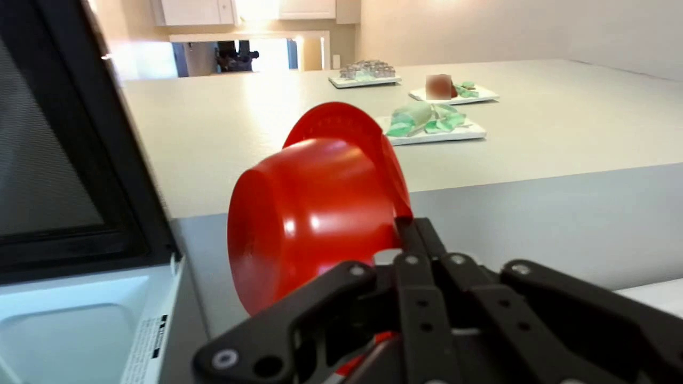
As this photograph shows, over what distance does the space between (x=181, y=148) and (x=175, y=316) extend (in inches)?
17.62

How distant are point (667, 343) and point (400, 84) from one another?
131.6 centimetres

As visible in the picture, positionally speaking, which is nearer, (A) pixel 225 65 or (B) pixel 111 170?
(B) pixel 111 170

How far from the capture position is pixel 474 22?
7.809 ft

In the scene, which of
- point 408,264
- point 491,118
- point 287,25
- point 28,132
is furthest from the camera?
point 287,25

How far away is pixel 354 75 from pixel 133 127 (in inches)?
43.56

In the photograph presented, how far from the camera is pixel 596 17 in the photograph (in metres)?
1.499

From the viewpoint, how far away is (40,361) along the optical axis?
521 millimetres

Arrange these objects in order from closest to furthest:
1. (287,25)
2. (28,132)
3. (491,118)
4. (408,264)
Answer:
1. (408,264)
2. (28,132)
3. (491,118)
4. (287,25)

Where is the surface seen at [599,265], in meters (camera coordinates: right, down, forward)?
(0.495, 0.138, 0.759)

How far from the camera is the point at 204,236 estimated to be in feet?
1.803

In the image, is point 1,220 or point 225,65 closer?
point 1,220

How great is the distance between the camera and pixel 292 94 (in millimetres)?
1216

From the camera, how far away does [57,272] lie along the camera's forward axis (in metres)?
0.466

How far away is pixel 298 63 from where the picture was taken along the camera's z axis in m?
5.183

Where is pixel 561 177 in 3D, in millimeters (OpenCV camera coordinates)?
(358, -27, 644)

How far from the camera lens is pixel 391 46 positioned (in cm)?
395.4

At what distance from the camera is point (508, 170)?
67.1cm

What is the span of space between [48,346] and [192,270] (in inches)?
7.76

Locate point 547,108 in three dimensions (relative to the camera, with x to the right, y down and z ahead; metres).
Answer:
(0.524, -0.221, 1.010)

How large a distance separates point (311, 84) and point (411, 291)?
1.323 metres

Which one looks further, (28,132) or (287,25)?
(287,25)

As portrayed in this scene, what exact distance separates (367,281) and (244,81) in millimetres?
1398
